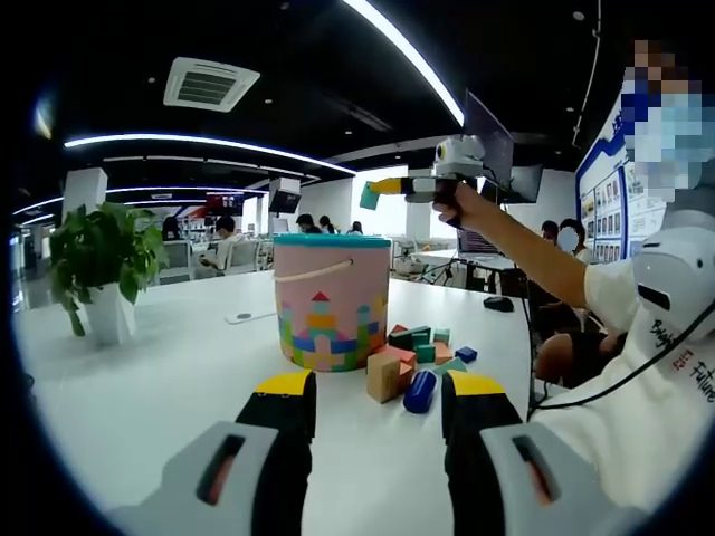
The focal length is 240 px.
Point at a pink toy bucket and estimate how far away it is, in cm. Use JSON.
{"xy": [329, 313], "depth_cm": 31.8}
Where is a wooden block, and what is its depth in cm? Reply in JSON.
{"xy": [382, 375], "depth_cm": 25.9}
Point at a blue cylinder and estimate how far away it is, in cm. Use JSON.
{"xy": [420, 391], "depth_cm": 25.1}
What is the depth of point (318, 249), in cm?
30.2
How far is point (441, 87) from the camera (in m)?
1.82
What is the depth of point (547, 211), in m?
3.40
